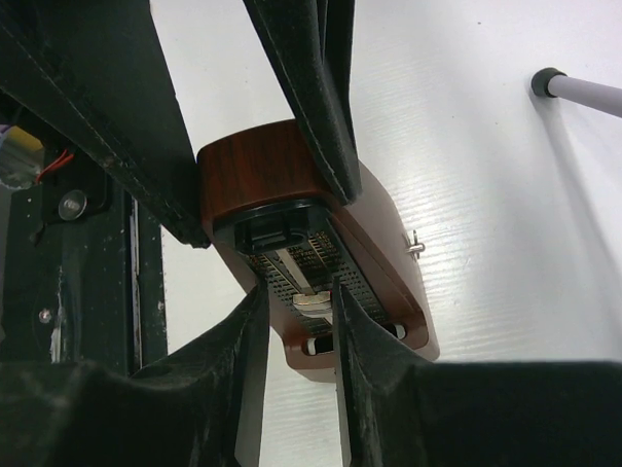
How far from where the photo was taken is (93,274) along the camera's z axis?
353 mm

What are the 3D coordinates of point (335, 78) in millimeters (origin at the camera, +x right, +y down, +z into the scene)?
(7, -41, 108)

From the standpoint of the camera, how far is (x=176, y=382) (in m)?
0.064

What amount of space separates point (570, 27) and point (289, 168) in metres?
0.332

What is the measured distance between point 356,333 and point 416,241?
20.8 centimetres

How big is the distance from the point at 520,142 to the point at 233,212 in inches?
10.47

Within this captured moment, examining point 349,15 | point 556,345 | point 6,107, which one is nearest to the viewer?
point 349,15

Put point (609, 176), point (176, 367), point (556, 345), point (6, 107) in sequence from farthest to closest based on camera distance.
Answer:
point (6, 107) → point (609, 176) → point (556, 345) → point (176, 367)

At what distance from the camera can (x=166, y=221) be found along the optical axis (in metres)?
0.110

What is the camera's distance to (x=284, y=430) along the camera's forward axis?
0.900ft

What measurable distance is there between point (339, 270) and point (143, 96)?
83 millimetres

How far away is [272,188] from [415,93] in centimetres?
26.6

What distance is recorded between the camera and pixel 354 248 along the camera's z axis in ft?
0.439

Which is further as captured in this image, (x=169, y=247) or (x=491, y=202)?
(x=169, y=247)

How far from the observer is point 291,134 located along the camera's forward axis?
0.361 ft

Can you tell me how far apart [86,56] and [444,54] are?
314mm

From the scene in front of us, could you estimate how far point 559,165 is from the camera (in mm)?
284

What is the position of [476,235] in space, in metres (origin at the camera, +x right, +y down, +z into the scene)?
(0.117, 0.001, 0.283)

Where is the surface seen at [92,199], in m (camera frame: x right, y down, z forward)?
(-0.200, -0.031, 0.370)

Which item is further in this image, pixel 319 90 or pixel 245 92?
pixel 245 92

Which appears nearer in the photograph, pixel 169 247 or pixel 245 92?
pixel 169 247

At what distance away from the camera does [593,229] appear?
266mm

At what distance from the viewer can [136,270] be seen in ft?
1.159
